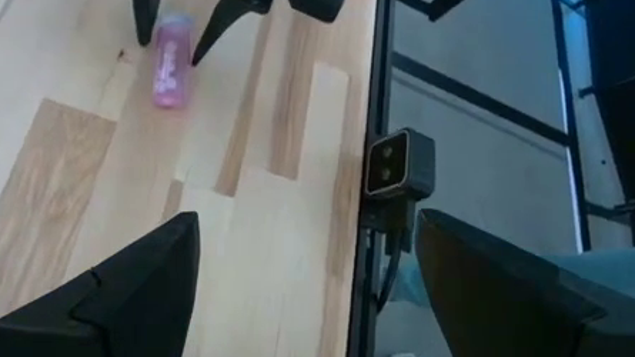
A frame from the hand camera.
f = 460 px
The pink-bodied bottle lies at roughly 13.1 in from the camera.
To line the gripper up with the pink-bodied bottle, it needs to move 3.1 in to the left.
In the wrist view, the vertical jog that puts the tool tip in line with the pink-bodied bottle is 0.9 in up.
